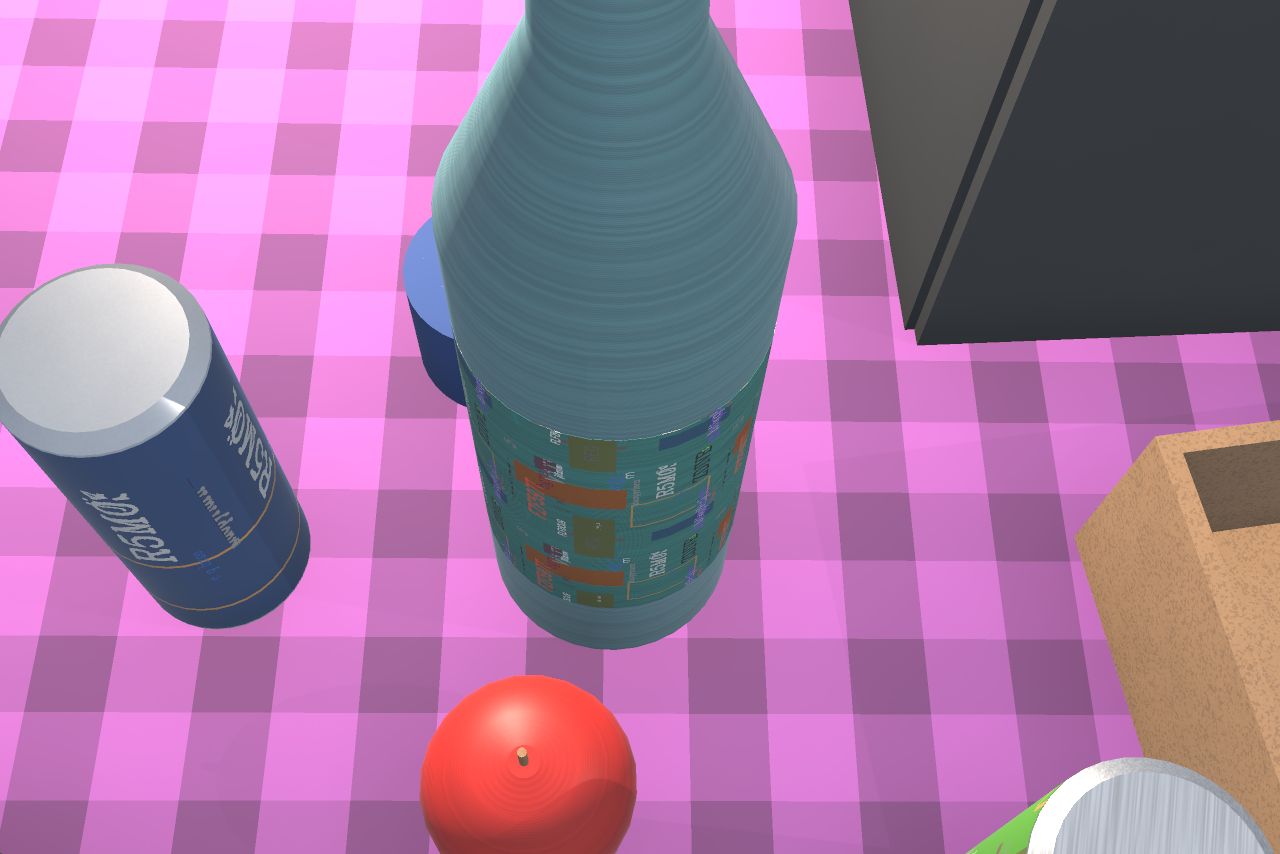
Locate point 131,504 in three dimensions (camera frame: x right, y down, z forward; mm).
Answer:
(-127, 19, 342)

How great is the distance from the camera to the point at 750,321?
278 mm

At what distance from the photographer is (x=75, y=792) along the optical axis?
40.9 centimetres

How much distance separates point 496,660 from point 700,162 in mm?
228

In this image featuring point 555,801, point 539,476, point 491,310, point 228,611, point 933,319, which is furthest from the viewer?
point 933,319

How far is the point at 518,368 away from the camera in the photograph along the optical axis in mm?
281

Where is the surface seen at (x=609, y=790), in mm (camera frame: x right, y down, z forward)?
(-8, 97, 367)

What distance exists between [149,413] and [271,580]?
110 millimetres

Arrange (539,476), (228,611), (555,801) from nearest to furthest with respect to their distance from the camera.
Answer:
(539,476), (555,801), (228,611)

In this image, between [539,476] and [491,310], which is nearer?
[491,310]

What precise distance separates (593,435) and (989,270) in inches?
7.84

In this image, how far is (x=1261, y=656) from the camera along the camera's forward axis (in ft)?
1.423

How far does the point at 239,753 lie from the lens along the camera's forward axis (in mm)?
415

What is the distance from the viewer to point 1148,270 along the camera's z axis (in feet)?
1.477

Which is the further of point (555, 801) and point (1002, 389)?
point (1002, 389)

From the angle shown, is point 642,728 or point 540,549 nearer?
point 540,549

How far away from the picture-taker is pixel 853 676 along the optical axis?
0.431 m

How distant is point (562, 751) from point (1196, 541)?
0.594ft

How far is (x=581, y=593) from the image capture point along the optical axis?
0.389m

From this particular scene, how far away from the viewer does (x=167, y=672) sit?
426 millimetres

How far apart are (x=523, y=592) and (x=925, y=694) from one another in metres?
0.130

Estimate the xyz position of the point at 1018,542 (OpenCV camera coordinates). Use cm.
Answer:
(12.5, 3.8, 45.3)

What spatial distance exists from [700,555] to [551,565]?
1.67 inches
